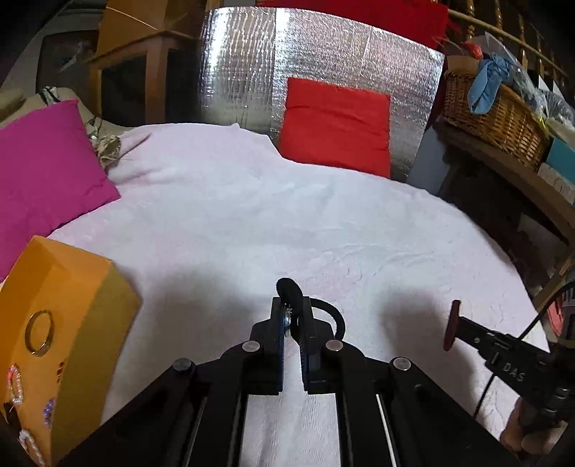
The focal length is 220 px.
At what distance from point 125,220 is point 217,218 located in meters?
0.165

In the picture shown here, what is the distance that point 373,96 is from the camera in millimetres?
675

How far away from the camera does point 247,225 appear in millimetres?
316

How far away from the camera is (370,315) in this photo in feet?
0.722

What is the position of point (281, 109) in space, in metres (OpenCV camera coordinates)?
(-0.019, -0.568, 0.788)

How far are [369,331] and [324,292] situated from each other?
0.067 metres

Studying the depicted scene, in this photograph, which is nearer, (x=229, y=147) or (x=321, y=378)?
(x=321, y=378)

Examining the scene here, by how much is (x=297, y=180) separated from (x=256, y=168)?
100mm

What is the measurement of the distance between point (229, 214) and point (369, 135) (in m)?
0.617

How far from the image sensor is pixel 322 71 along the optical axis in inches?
25.96

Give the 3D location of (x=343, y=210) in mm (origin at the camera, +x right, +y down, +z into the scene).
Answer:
(102, -65, 386)

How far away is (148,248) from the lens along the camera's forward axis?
255mm

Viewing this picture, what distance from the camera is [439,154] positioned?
81.6cm

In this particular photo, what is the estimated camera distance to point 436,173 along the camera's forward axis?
2.902ft

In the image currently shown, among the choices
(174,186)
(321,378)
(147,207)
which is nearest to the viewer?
(321,378)

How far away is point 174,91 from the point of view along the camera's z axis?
65.6cm

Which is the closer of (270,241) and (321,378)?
(321,378)
